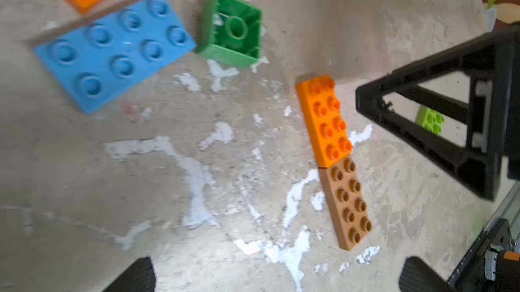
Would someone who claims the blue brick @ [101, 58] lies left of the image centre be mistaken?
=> No.
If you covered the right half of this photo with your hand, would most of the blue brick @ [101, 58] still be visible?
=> Yes.
